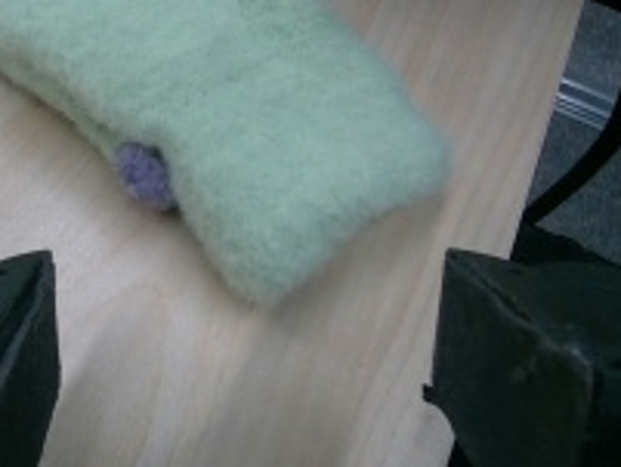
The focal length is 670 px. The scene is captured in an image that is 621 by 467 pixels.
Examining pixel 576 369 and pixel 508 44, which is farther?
pixel 508 44

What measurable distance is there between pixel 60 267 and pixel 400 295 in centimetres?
6.9

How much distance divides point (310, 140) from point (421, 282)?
1.57 inches

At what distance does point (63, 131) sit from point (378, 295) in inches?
2.98

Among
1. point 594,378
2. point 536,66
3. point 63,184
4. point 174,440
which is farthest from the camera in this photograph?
point 536,66

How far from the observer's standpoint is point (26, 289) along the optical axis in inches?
3.07

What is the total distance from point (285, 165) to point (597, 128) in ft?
3.993

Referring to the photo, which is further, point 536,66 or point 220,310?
point 536,66

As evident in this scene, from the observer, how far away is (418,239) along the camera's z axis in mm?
151

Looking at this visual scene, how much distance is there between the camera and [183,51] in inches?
4.98

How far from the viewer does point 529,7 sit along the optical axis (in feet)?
0.677

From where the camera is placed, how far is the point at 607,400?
0.226ft

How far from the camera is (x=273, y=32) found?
0.137m

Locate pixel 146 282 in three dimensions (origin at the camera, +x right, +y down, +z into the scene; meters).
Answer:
(-0.032, 0.010, 0.127)

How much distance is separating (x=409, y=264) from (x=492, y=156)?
4.1 cm

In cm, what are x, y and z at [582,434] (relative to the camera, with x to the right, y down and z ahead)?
(2.6, 2.0, 7.0)

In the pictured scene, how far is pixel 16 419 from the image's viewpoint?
0.072 meters

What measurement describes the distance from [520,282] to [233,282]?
0.052 m

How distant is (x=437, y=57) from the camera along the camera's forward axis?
0.186 meters

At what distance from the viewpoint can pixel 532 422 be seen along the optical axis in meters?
0.078

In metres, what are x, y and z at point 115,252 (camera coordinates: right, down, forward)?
(-0.039, 0.004, 0.129)

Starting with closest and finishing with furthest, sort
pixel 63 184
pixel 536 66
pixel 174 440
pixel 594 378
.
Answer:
pixel 594 378 < pixel 174 440 < pixel 63 184 < pixel 536 66
